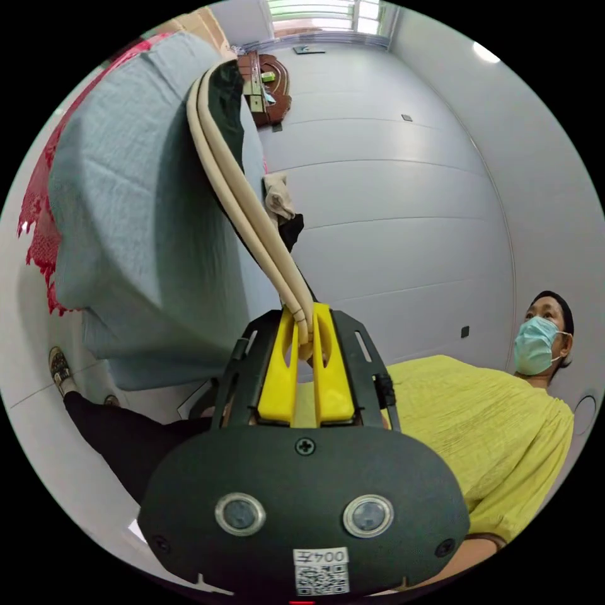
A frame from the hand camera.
How far away does the surface at column 284, row 224 sit from the point where this was shot, in inches? Return JSON.
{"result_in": 43.6}
